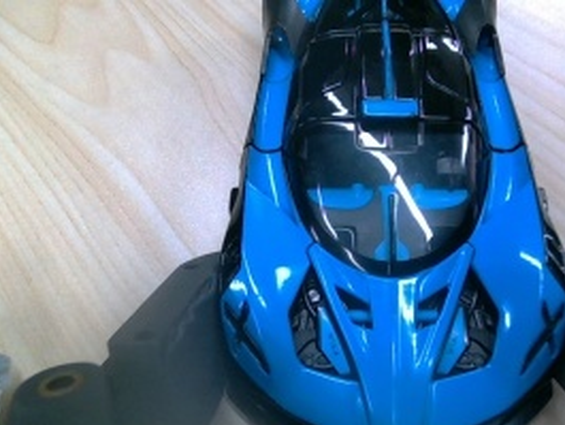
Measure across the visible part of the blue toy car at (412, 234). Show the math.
True span ~ 5.7 cm
Edge pixels: (227, 234), (555, 234)
Span in pixels = 555 - 227 = 328 px
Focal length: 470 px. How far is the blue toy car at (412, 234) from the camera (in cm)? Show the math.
Distance from the camera = focal length * true span / span in pixels = 470 * 5.7 / 328 = 8.2 cm
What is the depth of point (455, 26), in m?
0.100
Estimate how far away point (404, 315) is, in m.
0.075
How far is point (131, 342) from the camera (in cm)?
6.2
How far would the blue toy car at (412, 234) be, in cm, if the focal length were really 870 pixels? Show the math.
Distance from the camera = focal length * true span / span in pixels = 870 * 5.7 / 328 = 15.1 cm
